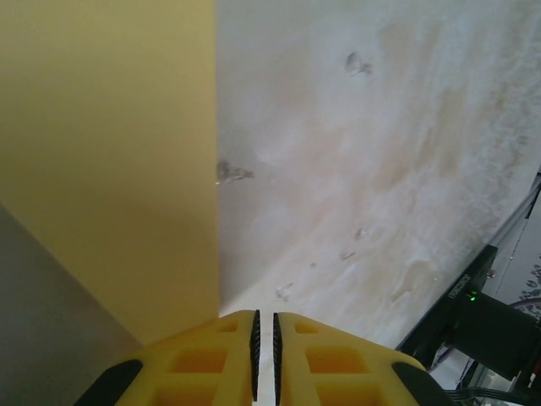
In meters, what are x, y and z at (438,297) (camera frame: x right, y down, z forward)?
(0.157, 0.082, 0.298)

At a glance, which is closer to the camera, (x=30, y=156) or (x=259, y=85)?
(x=30, y=156)

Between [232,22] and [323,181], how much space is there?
0.190 ft

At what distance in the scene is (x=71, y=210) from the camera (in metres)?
0.060

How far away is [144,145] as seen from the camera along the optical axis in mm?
65

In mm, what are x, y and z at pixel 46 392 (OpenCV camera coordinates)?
(-46, 39, 70)

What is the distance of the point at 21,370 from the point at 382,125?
125 millimetres

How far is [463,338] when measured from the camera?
1.019ft

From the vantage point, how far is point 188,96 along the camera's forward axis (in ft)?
0.221

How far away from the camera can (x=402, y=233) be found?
17.7 centimetres

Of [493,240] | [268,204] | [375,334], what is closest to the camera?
[268,204]

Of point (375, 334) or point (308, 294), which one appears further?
point (375, 334)

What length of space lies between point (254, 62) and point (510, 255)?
0.618 m

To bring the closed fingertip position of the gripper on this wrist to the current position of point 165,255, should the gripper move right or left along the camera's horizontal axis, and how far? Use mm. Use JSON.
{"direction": "left", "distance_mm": 24}

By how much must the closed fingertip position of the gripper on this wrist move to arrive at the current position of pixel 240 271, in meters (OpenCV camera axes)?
(-0.008, -0.015, 0.005)

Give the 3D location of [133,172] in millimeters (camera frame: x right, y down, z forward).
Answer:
(-26, -7, 65)

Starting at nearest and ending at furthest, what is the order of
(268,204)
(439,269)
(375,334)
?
(268,204), (375,334), (439,269)

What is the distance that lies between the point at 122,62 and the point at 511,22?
0.209 m

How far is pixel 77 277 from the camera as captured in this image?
65mm

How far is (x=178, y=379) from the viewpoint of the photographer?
2.32 inches

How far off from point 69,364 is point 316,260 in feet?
0.275

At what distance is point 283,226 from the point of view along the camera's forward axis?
10.5 cm

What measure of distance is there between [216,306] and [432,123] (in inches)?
5.00

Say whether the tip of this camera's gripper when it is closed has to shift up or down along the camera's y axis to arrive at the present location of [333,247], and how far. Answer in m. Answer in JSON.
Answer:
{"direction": "up", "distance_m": 0.018}

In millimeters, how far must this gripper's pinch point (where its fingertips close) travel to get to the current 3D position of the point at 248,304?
15

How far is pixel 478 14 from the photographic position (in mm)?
145

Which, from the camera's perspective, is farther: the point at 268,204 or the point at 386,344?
the point at 386,344
